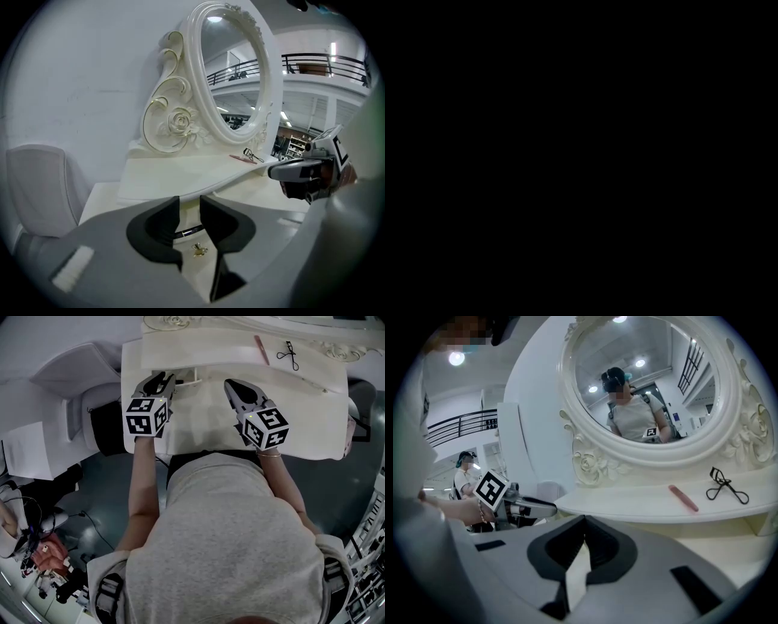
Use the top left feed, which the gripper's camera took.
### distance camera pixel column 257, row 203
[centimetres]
It's roughly 23.0 centimetres from the lens.

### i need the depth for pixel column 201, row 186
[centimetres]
Approximately 15.0 centimetres.

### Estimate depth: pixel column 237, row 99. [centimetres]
Roughly 369.4 centimetres from the viewpoint.

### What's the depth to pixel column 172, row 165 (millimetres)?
The depth is 205 millimetres.

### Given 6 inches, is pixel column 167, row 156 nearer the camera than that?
no

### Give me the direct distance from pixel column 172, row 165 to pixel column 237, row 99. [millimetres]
About 4915 millimetres apart.

